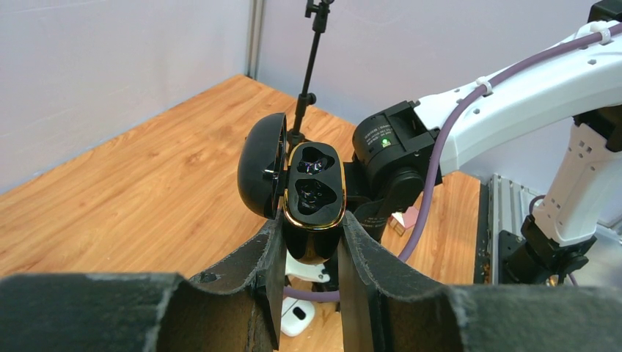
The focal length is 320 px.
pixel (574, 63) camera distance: 255 mm
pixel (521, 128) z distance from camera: 274 mm
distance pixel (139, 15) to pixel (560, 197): 717 mm
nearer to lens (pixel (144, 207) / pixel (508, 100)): pixel (508, 100)
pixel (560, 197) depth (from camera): 420 mm
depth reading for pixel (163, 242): 470 mm
